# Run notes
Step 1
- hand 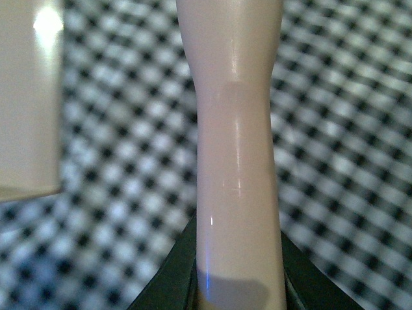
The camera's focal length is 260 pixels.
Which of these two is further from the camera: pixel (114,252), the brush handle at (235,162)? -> pixel (114,252)
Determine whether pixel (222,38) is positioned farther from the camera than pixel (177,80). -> no
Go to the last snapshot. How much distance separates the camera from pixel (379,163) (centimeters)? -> about 18.1 cm
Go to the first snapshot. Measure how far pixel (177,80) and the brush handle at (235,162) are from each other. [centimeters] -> about 13.6 cm
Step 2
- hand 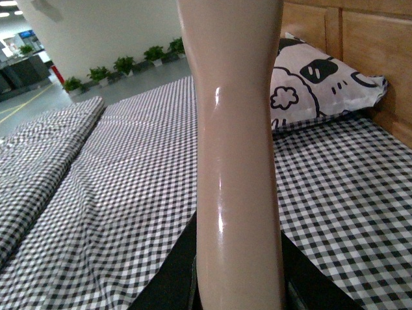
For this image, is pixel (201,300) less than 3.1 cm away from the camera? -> no
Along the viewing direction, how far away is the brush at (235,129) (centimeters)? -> about 7.9 cm
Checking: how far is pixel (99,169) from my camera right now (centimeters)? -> about 93.4 cm
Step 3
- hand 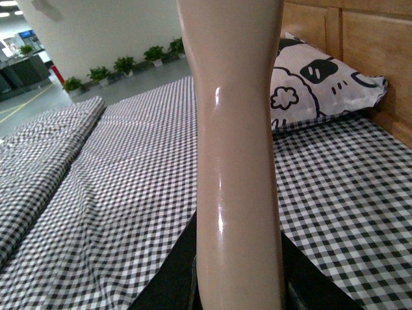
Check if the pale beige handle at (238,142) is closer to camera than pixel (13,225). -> yes
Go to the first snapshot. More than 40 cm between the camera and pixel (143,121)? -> no
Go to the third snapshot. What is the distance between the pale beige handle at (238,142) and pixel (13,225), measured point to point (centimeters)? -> about 86.1 cm
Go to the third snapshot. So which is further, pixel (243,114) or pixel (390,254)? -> pixel (390,254)
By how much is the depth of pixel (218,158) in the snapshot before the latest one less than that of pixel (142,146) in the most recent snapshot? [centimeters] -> 89.3 cm
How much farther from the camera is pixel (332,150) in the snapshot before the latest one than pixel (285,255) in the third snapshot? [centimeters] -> 52.7 cm
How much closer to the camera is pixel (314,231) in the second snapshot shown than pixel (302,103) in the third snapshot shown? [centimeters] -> 17.6 cm
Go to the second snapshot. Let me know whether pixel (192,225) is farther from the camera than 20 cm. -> no
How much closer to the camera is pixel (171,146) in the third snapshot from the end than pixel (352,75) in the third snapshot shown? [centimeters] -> 42.7 cm
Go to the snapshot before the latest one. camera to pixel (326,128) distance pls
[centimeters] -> about 68.4 cm
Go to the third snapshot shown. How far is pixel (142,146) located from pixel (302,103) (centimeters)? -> about 58.8 cm
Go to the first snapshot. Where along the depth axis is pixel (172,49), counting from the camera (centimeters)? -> about 19.7 cm
